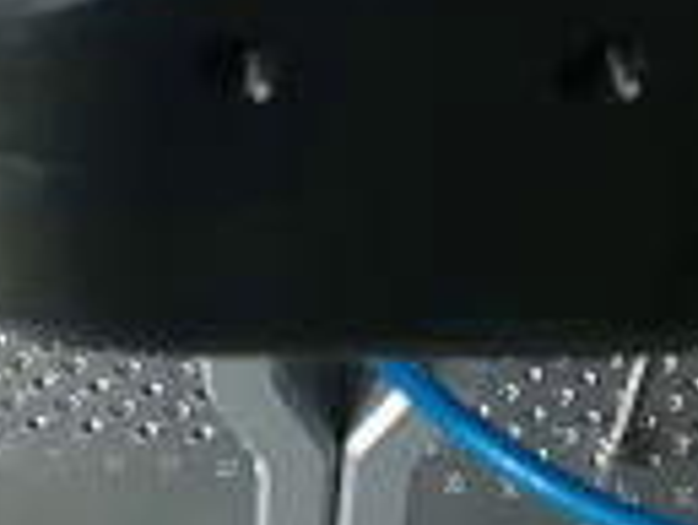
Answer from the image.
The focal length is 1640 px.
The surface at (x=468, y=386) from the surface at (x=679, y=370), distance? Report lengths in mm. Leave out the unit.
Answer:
80
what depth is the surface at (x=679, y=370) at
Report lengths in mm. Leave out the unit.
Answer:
624
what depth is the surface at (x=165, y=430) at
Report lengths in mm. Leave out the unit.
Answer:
580
